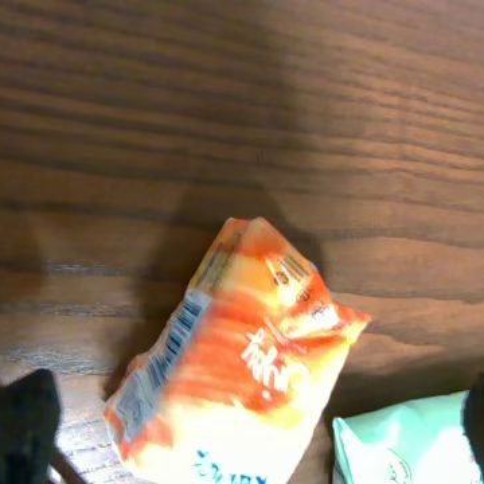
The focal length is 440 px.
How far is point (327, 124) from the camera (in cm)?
16.4
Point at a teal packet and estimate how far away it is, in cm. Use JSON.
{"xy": [399, 444], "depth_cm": 15.6}
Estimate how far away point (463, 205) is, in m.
0.203
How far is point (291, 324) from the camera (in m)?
0.125
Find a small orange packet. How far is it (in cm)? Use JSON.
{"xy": [215, 405], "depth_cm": 11.2}
